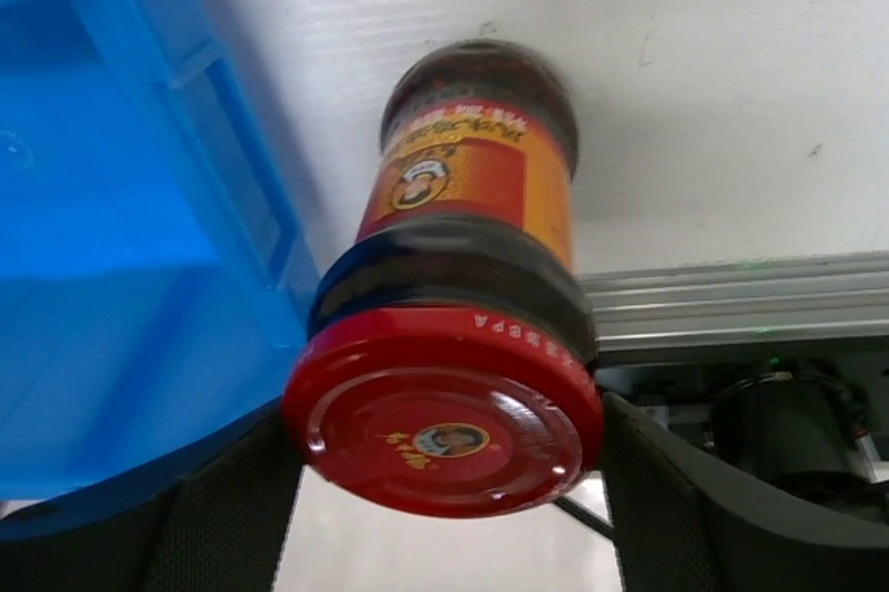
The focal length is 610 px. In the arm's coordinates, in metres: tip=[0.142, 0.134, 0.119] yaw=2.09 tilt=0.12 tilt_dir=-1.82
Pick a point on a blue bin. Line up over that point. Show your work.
Blue bin: at (149, 275)
Spot straight below the gripper: (453, 405)
Error right in the picture ~ -0.150 m
Error up in the picture ~ -0.057 m (measured parallel to the ground, though from here the point appears above the landing spot)
Picture right, in the arm's axes = (cos(yaw), sin(yaw)) = (cos(2.09), sin(2.09)) = (-0.496, 0.868)
Picture up, in the arm's axes = (-sin(yaw), cos(yaw)) = (-0.868, -0.496)
Move = error right * picture right + error up * picture up = -0.150 * (-0.496, 0.868) + (-0.057) * (-0.868, -0.496) = (0.124, -0.102) m
Target = tip + move = (0.142, 0.134) + (0.124, -0.102) = (0.266, 0.032) m
Distance to move = sqrt(0.124**2 + (-0.102)**2) = 0.161 m
Lined up already (within 0.02 m)? 0.161 >= 0.02, so no
